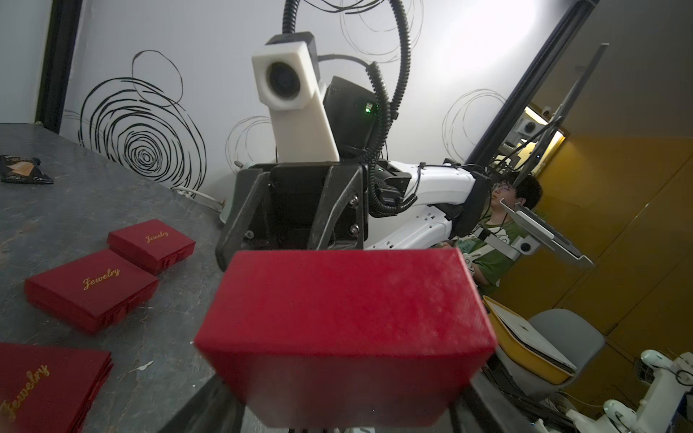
**Question:** Say the depth of pixel (x=488, y=231).
**Answer:** 709 mm

**Question:** Give me the depth of pixel (x=448, y=186).
**Answer:** 398 mm

**Question:** distance camera pixel (x=149, y=360)
**Answer:** 291 mm

**Question:** how much further is pixel (x=583, y=330) than pixel (x=196, y=142) from the cam
**Answer:** 306 mm

**Question:** closer to camera: pixel (x=240, y=402) or pixel (x=280, y=217)?
**Answer:** pixel (x=240, y=402)

**Question:** Distance, pixel (x=149, y=360) to pixel (x=280, y=217)?
**Answer:** 259 mm

